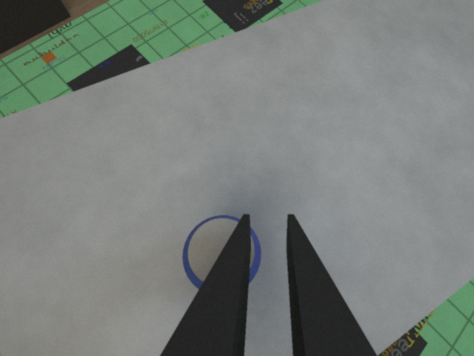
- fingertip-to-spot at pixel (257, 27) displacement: left: 1 centimeter, then up: 6 centimeters, then forward: 27 centimeters
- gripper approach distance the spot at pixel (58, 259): 7 centimeters
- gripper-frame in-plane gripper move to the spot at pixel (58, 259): left: 17 centimeters, then down: 9 centimeters
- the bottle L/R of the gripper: left
